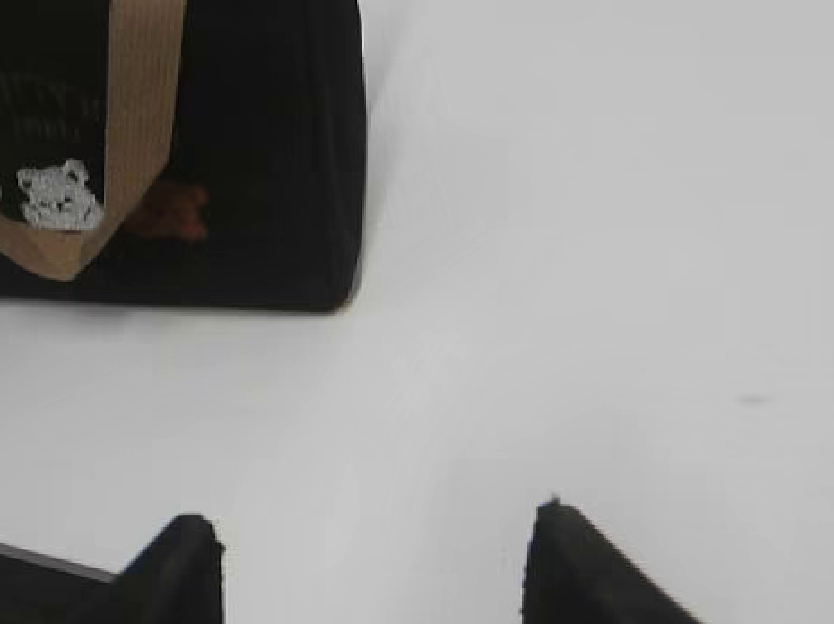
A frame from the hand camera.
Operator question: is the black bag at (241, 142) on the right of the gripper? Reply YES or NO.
NO
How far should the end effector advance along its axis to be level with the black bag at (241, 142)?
0.270 meters
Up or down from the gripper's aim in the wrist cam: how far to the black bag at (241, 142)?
0.020 meters up
